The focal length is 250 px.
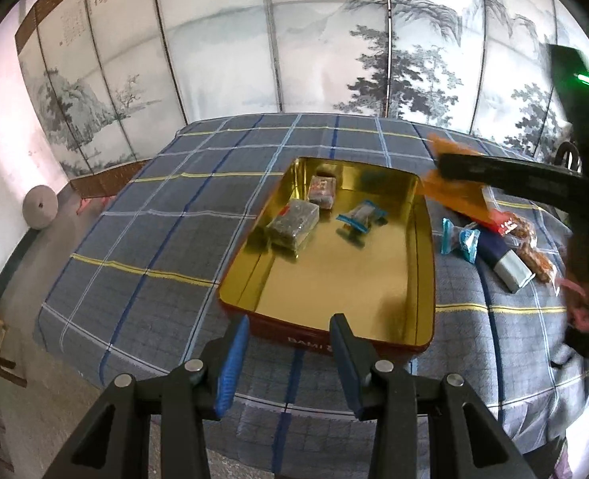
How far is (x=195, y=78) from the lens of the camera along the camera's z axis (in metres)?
0.918

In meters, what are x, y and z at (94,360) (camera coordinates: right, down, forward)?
(-0.230, 0.135, 0.185)

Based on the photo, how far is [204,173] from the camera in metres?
0.422

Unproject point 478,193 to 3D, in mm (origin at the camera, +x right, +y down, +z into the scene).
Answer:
(137, -36, 142)

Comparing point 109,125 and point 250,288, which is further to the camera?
point 109,125

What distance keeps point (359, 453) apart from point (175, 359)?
185 mm

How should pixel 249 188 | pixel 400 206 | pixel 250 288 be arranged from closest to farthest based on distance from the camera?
1. pixel 250 288
2. pixel 400 206
3. pixel 249 188

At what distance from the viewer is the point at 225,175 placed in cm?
41.0

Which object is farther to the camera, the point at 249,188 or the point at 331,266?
the point at 249,188

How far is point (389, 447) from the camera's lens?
4.0 cm

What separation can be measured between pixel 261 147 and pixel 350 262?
0.327m

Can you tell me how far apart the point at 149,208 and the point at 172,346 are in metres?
0.264

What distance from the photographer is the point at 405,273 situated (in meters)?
0.247

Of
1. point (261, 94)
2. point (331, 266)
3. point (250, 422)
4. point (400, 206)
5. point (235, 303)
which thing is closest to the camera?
point (250, 422)

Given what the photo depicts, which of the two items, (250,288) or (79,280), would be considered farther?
(79,280)

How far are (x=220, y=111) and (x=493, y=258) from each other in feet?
4.021

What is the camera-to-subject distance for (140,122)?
1.092 meters

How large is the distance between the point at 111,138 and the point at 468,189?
5.799 feet

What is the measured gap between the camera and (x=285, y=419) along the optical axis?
0.511 feet

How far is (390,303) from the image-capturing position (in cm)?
22.4

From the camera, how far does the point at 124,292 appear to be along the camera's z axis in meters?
0.250

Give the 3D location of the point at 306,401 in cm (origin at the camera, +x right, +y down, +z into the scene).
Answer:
(1.0, 13.0, 16.7)

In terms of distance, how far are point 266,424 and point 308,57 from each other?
1165 mm
